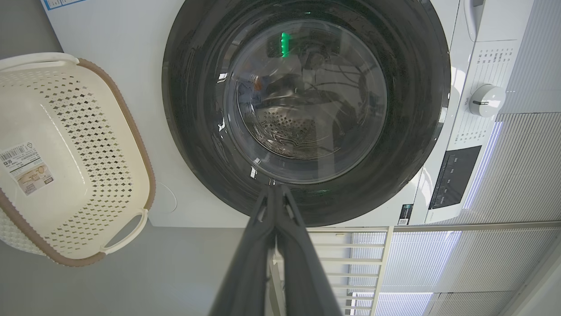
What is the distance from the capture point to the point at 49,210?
1.165 feet

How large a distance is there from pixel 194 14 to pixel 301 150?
278 mm

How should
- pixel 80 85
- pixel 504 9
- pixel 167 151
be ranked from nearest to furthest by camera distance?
1. pixel 504 9
2. pixel 80 85
3. pixel 167 151

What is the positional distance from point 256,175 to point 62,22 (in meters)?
0.42

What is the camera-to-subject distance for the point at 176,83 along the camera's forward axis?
33.4 centimetres

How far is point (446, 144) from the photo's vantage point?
1.213 ft

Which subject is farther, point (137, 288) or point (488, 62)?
point (137, 288)

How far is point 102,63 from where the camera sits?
0.36 meters

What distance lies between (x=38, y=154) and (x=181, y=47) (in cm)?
30.2

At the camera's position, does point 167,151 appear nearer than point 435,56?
No

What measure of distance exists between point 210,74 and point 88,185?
1.106ft

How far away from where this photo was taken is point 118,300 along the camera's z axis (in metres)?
0.48

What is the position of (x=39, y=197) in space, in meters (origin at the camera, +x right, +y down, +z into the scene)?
(-0.396, 0.065, 0.340)

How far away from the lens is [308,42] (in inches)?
13.08

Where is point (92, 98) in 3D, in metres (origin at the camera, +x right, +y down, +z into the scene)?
(-0.318, -0.101, 0.357)

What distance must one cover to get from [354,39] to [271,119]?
187mm

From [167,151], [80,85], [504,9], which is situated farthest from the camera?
[167,151]

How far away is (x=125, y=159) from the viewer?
0.42 metres

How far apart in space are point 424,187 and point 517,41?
0.879ft

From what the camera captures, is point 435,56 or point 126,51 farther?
point 126,51

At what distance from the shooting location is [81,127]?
385 millimetres

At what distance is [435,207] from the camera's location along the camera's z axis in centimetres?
45.8

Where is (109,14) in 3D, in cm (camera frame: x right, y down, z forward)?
(-26.8, -22.6, 32.2)
